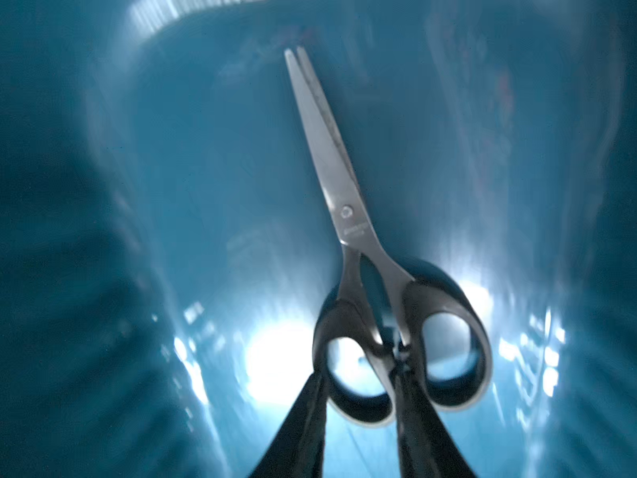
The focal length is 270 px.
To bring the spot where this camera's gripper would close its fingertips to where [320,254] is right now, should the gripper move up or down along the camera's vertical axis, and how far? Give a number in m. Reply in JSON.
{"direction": "up", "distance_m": 0.045}

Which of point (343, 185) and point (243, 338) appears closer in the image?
point (343, 185)

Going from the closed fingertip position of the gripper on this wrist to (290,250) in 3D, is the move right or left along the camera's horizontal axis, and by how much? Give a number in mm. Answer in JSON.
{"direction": "left", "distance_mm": 20}

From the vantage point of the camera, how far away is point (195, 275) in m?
0.097

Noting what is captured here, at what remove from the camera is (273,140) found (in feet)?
0.257

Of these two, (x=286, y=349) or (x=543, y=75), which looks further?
(x=286, y=349)

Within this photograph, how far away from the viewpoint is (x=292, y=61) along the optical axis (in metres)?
0.071

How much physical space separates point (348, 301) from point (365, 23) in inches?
2.97

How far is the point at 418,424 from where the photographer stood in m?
0.067

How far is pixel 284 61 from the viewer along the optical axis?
0.072 meters

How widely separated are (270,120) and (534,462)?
154 millimetres

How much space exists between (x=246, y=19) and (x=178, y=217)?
0.187 ft

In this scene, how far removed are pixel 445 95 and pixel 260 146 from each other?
5.3 cm

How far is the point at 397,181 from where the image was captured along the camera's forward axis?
0.077 metres

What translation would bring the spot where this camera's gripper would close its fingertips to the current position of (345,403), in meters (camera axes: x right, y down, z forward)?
(0.000, 0.008, 0.006)

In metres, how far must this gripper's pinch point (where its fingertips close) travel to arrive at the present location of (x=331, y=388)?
0.008

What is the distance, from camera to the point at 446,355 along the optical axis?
0.299ft

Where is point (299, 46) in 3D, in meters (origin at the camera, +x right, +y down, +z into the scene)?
(-0.005, -0.047, 0.071)

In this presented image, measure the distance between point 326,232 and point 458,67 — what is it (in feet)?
0.181

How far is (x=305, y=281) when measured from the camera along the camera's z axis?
9.1cm

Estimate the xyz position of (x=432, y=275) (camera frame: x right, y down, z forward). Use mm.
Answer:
(38, 11, 84)

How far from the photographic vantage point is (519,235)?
76 millimetres

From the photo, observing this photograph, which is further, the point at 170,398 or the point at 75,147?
the point at 170,398

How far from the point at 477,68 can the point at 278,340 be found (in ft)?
0.328

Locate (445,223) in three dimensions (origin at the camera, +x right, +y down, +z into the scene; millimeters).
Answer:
(39, -5, 79)
